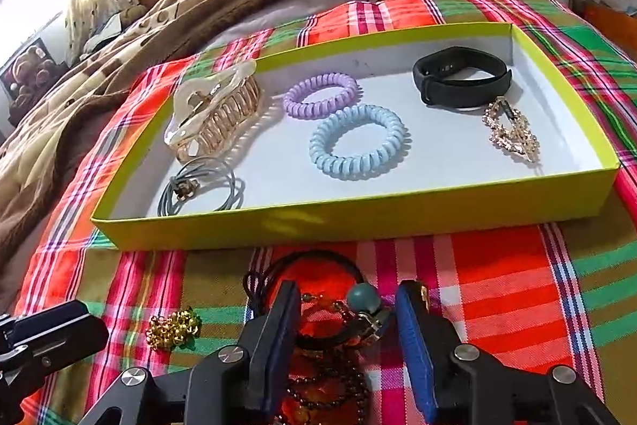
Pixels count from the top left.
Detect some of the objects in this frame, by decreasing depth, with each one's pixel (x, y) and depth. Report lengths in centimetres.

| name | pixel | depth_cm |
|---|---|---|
| purple spiral hair tie | [293, 106] | 21.3 |
| black fitness band | [431, 72] | 19.8 |
| light blue spiral hair tie | [344, 118] | 19.4 |
| gold bead jewelry | [519, 139] | 15.5 |
| black fitness band | [258, 287] | 14.3 |
| gold bead jewelry | [163, 333] | 13.9 |
| black hair tie | [370, 316] | 11.9 |

